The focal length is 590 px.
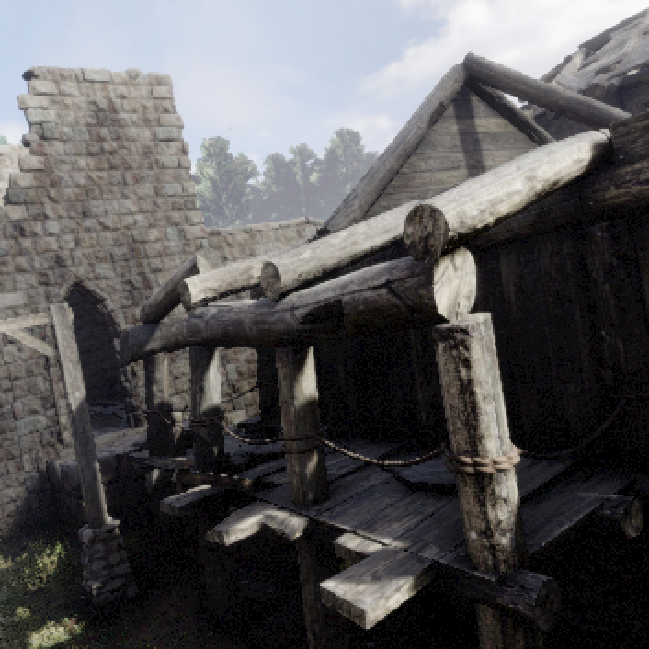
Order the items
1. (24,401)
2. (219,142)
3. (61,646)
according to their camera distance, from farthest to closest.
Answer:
1. (219,142)
2. (24,401)
3. (61,646)

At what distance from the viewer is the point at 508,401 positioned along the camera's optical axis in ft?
22.8

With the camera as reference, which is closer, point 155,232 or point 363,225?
point 363,225

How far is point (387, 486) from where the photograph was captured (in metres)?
6.56

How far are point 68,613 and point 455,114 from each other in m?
11.4

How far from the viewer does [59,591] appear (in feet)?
31.6

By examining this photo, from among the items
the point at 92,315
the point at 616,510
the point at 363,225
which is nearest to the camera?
the point at 616,510

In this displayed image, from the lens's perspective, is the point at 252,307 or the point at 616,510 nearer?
the point at 616,510

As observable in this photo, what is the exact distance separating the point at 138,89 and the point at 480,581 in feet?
50.6

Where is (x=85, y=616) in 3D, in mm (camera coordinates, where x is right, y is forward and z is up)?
(-3691, 8864, -4445)

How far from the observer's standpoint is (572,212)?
233 inches

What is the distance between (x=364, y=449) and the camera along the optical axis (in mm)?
7971

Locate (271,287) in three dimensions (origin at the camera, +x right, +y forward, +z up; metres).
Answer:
(-0.61, 6.32, 0.41)

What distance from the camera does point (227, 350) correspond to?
16560 millimetres

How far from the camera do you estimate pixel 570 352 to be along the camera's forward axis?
248 inches

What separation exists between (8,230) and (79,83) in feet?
15.3

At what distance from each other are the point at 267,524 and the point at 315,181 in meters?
68.1

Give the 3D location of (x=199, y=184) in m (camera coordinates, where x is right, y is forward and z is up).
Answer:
(-11.34, 50.75, 12.58)

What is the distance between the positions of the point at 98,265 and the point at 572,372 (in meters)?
11.6

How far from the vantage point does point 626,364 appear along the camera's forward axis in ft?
19.1

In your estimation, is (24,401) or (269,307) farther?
(24,401)

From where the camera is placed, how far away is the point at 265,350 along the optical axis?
11.5 m

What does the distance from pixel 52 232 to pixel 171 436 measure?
731 centimetres
